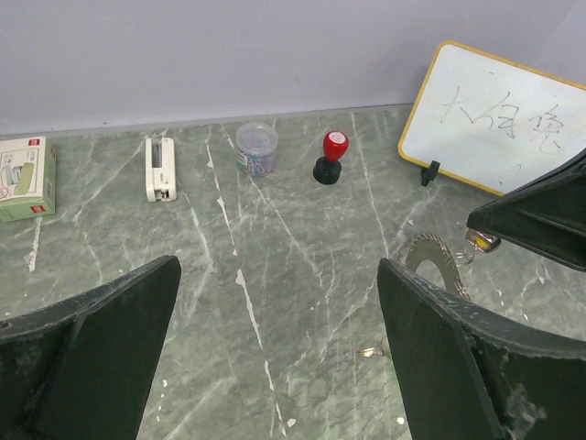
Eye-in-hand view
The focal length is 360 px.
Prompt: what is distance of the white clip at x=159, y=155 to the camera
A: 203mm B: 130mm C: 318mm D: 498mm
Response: D: 498mm

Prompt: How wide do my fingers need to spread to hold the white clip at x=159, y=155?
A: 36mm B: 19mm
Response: A: 36mm

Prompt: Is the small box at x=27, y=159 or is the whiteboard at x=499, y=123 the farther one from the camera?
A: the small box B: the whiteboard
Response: B: the whiteboard

